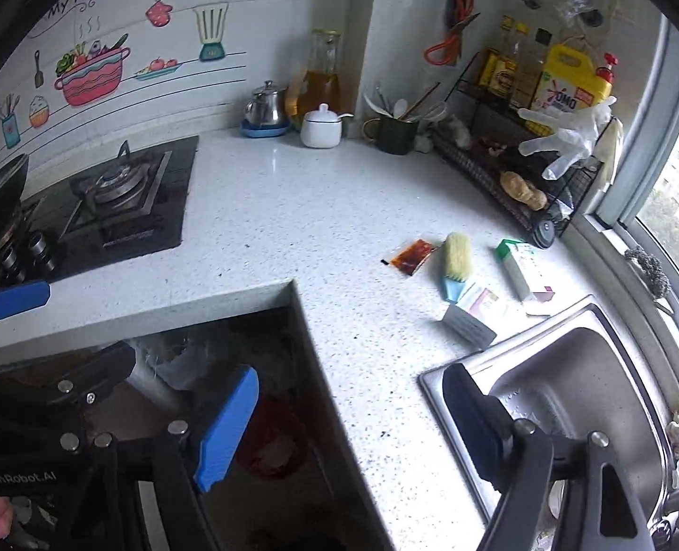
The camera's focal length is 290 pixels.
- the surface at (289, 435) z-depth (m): 0.78
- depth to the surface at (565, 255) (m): 0.43
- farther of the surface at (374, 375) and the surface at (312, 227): surface at (312, 227)
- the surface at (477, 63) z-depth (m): 0.49
